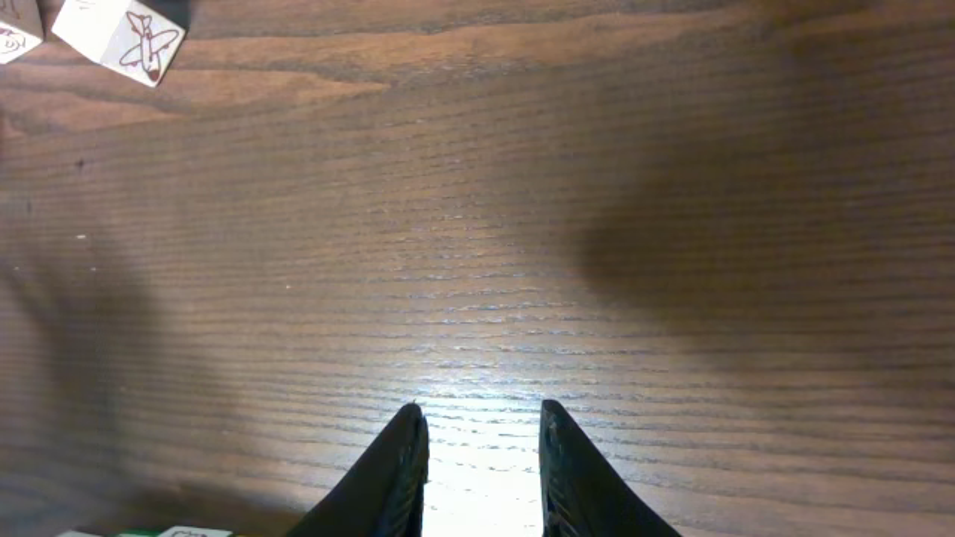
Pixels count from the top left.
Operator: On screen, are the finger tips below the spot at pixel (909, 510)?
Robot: No
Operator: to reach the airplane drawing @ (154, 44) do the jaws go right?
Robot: No
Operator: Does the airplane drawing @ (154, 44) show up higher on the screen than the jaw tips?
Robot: Yes
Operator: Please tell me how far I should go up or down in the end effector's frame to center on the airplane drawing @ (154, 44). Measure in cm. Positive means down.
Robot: -7.3
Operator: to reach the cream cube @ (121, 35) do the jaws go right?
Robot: No
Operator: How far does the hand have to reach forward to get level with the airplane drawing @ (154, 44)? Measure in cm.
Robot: 15.7
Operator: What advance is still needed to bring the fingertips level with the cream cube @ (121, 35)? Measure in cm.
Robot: 14.3
